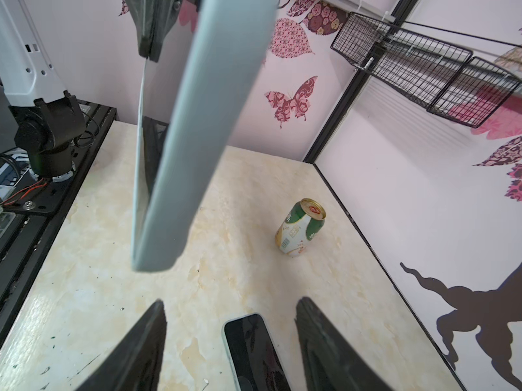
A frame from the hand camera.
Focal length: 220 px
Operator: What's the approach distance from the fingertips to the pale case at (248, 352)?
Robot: ~122 millimetres
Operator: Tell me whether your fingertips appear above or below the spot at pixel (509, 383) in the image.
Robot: above
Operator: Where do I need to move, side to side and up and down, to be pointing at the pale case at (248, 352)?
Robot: right by 23 millimetres, then down by 252 millimetres
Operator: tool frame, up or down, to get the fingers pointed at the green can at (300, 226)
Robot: down
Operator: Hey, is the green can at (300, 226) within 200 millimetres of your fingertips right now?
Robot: no
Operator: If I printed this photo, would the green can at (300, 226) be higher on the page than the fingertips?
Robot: yes
